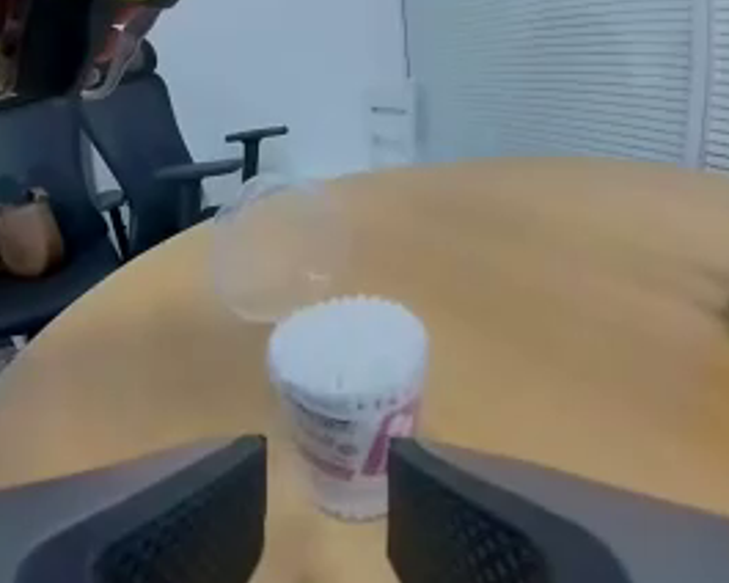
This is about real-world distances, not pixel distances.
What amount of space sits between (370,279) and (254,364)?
0.13 metres

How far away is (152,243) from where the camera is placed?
1181 millimetres

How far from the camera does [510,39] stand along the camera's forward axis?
103.4cm

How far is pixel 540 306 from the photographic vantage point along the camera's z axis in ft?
0.96

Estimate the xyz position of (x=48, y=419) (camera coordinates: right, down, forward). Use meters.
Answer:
(-0.185, 0.082, 0.204)

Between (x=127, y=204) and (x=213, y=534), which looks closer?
(x=213, y=534)

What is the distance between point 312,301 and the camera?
1.039 ft

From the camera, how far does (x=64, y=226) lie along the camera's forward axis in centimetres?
119.2

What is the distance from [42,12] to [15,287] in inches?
50.91

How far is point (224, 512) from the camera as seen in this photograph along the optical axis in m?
0.10

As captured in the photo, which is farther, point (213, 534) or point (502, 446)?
point (502, 446)

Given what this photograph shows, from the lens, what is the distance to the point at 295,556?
0.15m

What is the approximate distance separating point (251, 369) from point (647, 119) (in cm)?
97.9

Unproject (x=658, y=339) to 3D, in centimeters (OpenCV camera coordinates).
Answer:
(19.2, 3.5, 24.5)

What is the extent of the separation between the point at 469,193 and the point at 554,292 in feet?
0.86

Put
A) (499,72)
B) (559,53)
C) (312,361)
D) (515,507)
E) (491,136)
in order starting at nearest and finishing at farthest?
1. (515,507)
2. (312,361)
3. (559,53)
4. (499,72)
5. (491,136)

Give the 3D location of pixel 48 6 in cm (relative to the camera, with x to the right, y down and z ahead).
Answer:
(-14.0, -12.4, 12.6)

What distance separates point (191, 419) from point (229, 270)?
0.18 meters

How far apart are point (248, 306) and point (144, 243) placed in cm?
103.1

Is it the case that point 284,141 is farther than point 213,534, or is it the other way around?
point 284,141

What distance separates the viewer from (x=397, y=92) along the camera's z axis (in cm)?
156.2

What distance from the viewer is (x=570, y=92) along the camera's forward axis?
3.062ft

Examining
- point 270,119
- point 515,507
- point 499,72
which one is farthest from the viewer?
point 270,119
